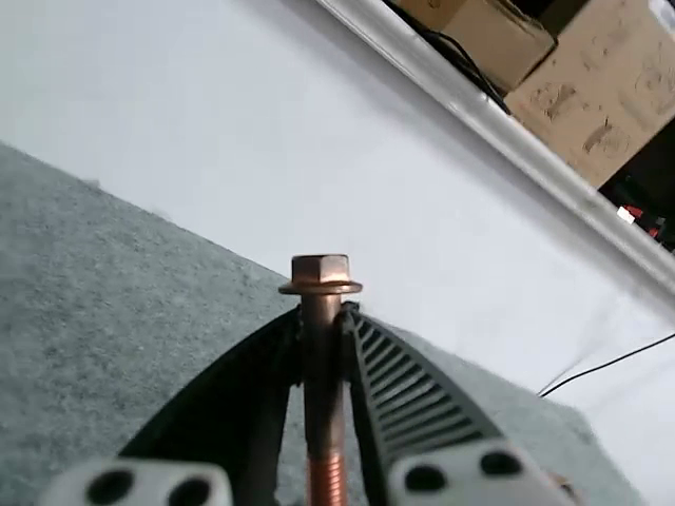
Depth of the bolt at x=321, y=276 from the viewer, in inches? Roughly 4.4 inches.
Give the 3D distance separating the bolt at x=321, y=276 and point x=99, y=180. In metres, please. It comes to 0.381 metres.
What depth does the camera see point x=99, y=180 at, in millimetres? Estimated at 424 millimetres.
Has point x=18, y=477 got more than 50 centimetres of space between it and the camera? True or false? False.
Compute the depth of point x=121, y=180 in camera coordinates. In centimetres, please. 42.9 centimetres or so.
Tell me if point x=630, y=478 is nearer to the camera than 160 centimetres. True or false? True.
